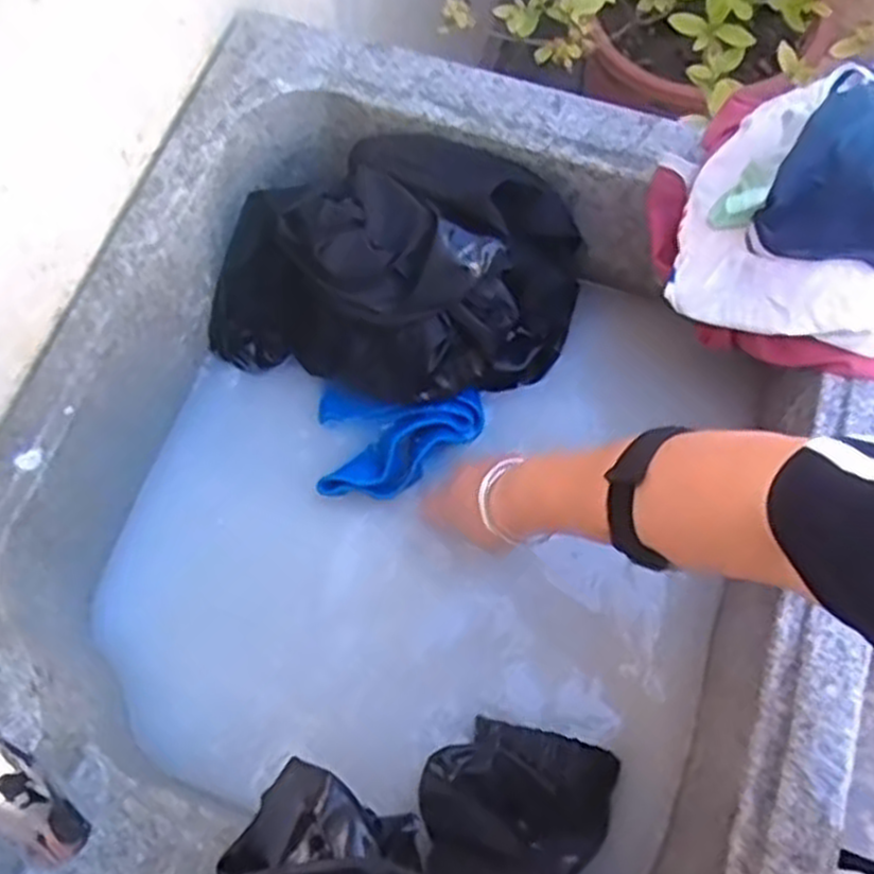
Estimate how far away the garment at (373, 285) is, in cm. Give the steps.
Edge pixels: (217, 285), (580, 285)
Real size ≈ 28.7 cm
Apparent size = 580 − 217 = 363 px
Focal length ≈ 850 px
Distance from the camera = focal length × real size ÷ apparent size = 850 × 28.7 ÷ 363 = 67.2 cm
